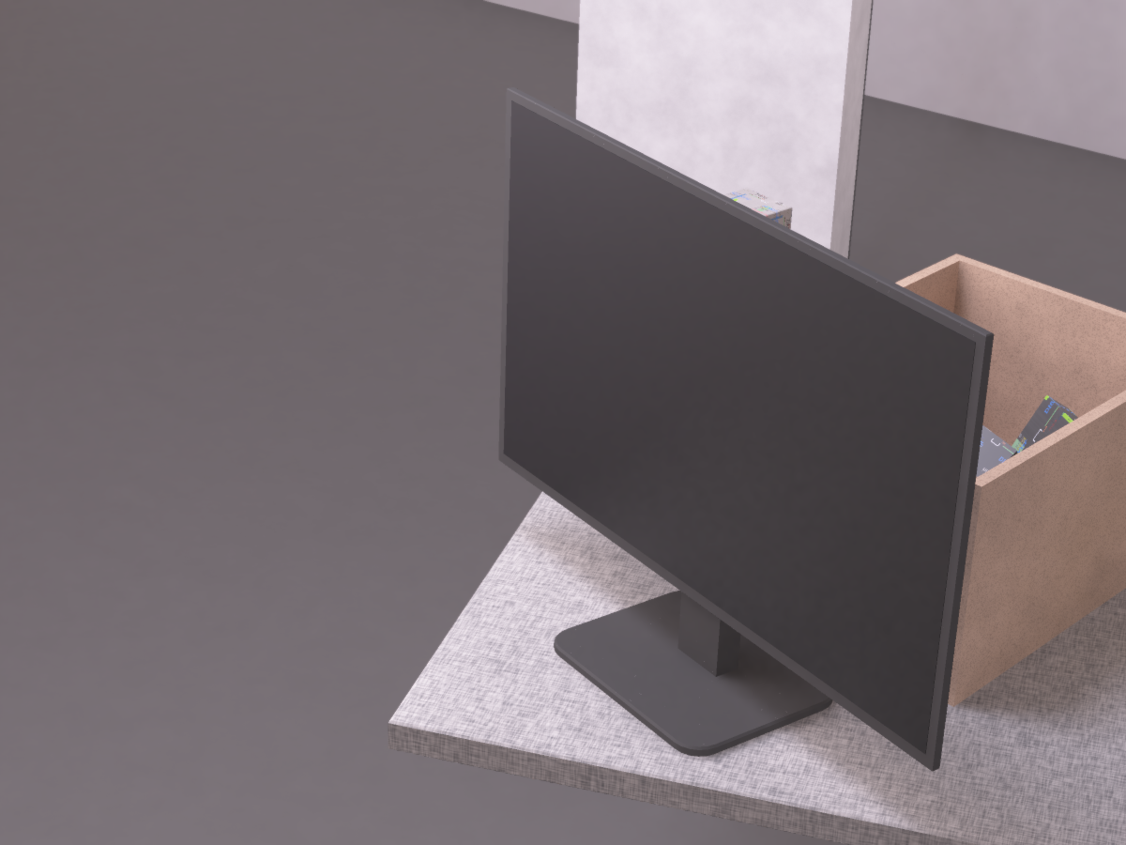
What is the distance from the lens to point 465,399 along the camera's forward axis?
4296 millimetres

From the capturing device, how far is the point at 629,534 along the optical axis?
215.0 centimetres

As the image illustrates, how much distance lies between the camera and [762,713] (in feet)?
6.758

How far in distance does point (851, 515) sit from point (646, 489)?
0.278m

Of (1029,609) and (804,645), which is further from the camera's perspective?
(1029,609)

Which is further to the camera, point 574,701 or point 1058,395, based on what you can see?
point 1058,395

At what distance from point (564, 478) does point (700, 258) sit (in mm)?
337

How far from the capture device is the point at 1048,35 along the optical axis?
5495 millimetres

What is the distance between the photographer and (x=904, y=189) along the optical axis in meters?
5.283

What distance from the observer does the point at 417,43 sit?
6078mm

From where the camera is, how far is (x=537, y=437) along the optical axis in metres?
2.240

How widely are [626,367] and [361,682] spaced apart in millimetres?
1490

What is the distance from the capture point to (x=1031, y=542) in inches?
82.71

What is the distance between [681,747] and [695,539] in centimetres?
18.1

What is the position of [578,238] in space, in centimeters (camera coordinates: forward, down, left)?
(210.0, -16.2, -1.4)

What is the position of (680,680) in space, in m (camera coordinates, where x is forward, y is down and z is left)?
(2.102, 0.227, -0.104)

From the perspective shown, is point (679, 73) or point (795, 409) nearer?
point (795, 409)

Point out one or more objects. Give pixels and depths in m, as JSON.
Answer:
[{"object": "monitor", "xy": [737, 444], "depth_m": 1.980}]
